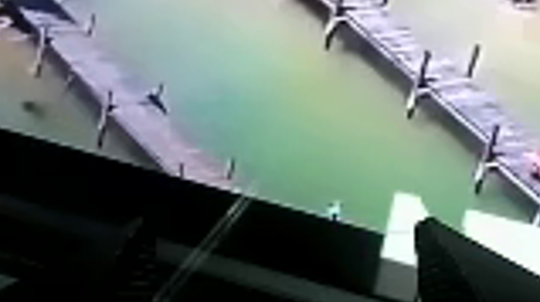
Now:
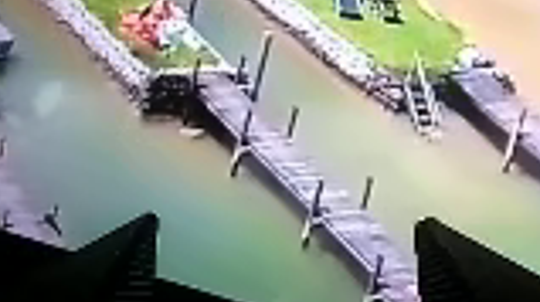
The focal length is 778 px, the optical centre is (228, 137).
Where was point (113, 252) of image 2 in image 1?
on the gripper
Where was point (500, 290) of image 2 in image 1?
on the gripper
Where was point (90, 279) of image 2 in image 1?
on the gripper
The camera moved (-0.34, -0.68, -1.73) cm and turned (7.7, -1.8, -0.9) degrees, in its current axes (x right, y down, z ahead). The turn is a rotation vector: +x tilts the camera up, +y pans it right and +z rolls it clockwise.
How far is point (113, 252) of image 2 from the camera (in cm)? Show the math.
Match in image 1: it moves with the camera, so can't triangulate
Estimated depth ~ 15.1 cm
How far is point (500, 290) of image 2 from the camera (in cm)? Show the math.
Match in image 1: it moves with the camera, so can't triangulate
Estimated depth ~ 13.5 cm
